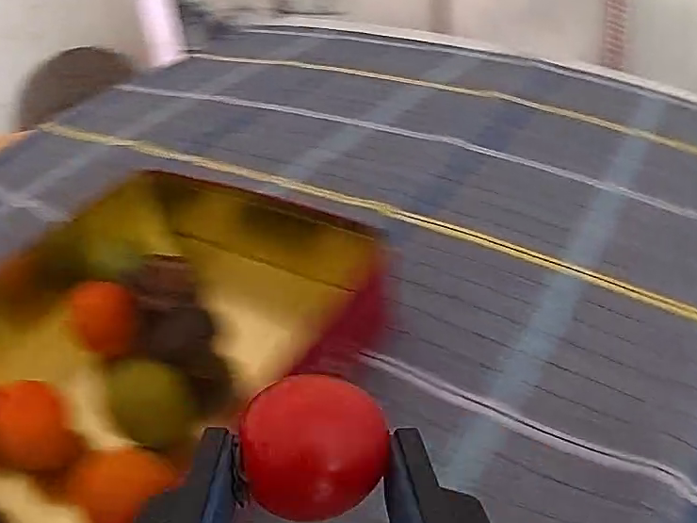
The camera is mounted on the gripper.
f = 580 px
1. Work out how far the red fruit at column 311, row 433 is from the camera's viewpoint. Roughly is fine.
It's about 11 centimeters away.
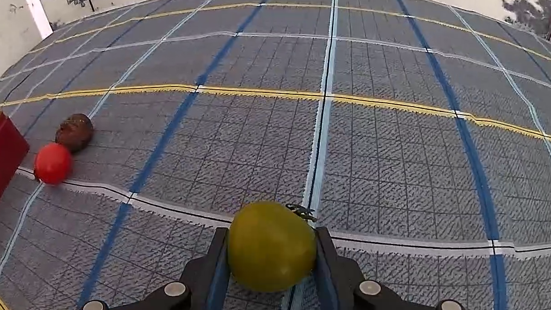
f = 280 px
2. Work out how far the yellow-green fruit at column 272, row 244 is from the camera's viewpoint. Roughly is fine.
It's about 9 centimeters away.
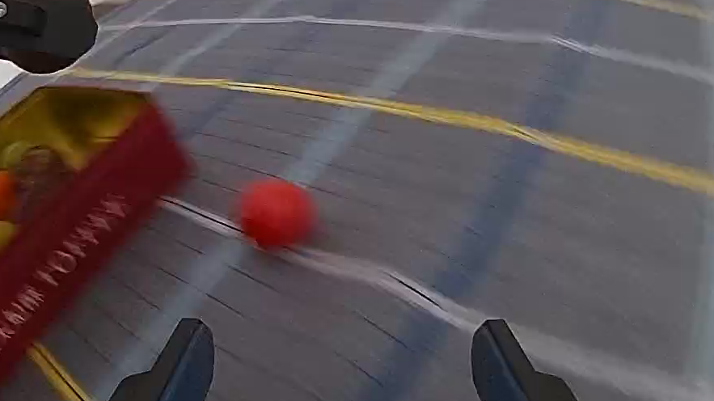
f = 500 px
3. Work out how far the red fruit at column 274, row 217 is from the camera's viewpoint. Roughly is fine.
It's about 20 centimeters away.
